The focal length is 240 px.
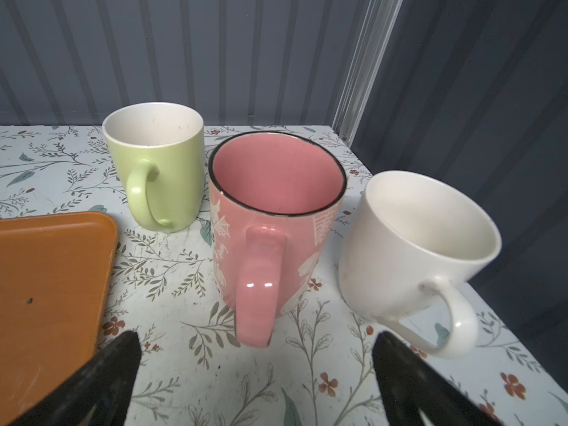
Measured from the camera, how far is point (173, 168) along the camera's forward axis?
0.191 m

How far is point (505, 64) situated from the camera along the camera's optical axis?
10.59 inches

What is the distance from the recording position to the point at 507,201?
0.276 m

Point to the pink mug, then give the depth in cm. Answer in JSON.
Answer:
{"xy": [272, 220], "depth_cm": 12.0}

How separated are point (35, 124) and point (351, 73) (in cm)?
56.8

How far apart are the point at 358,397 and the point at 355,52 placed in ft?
1.571

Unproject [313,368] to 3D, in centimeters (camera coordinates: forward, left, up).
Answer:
(18.4, -2.1, -10.8)

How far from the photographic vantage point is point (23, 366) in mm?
141

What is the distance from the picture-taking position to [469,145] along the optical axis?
1.007ft

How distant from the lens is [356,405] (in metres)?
0.173

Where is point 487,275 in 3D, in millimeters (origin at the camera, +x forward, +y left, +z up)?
(299, -229, -66)

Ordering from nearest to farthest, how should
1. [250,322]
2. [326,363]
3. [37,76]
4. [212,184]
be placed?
[250,322] → [212,184] → [326,363] → [37,76]

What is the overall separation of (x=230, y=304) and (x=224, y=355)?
0.034m

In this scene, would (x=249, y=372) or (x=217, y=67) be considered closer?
(x=249, y=372)

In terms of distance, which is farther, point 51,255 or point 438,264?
point 51,255

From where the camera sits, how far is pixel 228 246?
14.7 centimetres

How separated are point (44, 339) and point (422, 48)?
0.515 meters

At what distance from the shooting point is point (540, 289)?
10.09 inches
